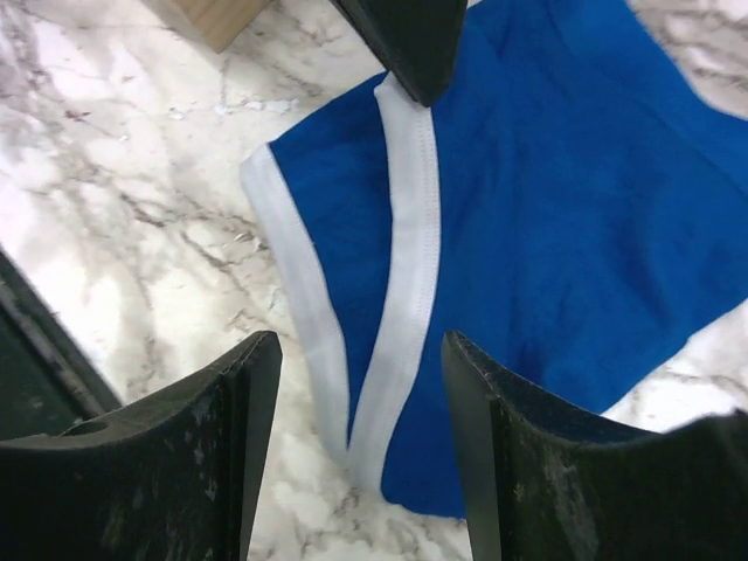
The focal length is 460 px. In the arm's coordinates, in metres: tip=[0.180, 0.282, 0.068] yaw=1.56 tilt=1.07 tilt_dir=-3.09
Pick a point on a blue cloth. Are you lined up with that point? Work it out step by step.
Blue cloth: at (593, 181)
Where the gripper would land, going straight down: (371, 348)
Offset right in the picture ≈ 0.092 m
Offset up in the picture ≈ 0.068 m
Picture right, in the arm's axes = (cos(yaw), sin(yaw)) = (cos(1.56), sin(1.56)) = (0.011, 1.000)
Picture up, in the arm's axes = (-sin(yaw), cos(yaw)) = (-1.000, 0.011)
Move = offset right × picture right + offset up × picture up = 0.092 × (0.011, 1.000) + 0.068 × (-1.000, 0.011) = (-0.067, 0.093) m
Target = tip + move = (0.180, 0.282) + (-0.067, 0.093) = (0.113, 0.375) m
Distance to move = √((-0.067)² + 0.093²) = 0.115 m
Lined up (within 0.02 m)? 0.115 ≥ 0.02, so no
